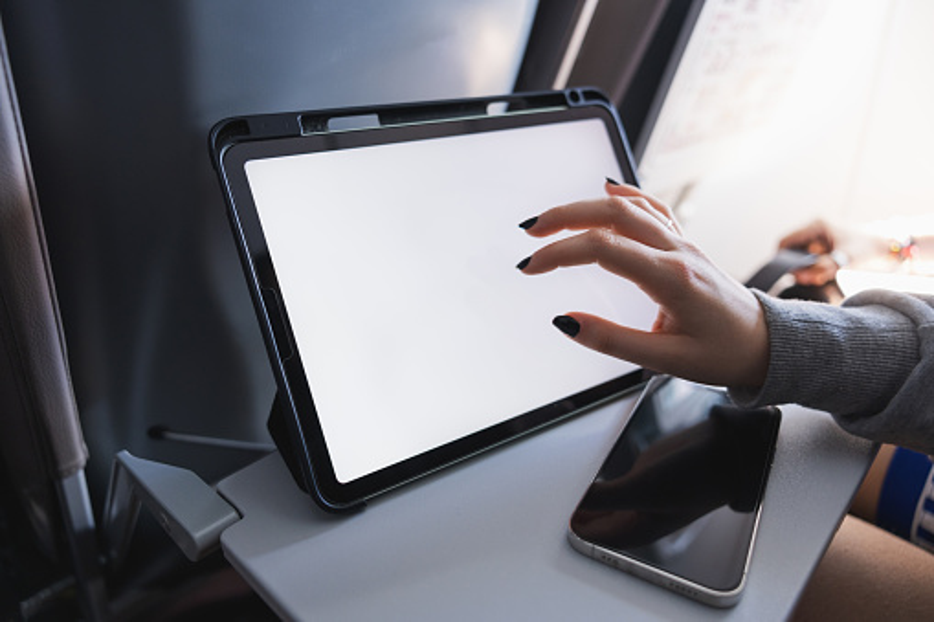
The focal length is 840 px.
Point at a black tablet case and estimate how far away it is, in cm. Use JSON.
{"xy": [382, 118], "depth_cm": 39.3}
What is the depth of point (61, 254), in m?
0.39
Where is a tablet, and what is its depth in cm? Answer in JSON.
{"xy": [421, 277], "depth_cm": 38.9}
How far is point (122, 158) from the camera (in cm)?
39.6
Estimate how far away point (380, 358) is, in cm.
37.0
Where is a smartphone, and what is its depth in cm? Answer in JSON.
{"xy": [681, 492], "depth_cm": 37.1}
